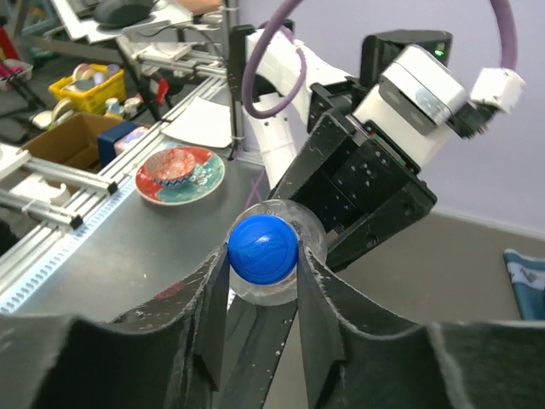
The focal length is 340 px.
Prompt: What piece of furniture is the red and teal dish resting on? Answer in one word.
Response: Table

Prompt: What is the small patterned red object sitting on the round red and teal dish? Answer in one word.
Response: Bowl

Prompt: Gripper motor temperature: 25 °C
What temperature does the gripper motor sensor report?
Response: The gripper motor sensor reports 25 °C.

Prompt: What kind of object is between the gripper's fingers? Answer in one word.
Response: Bottle

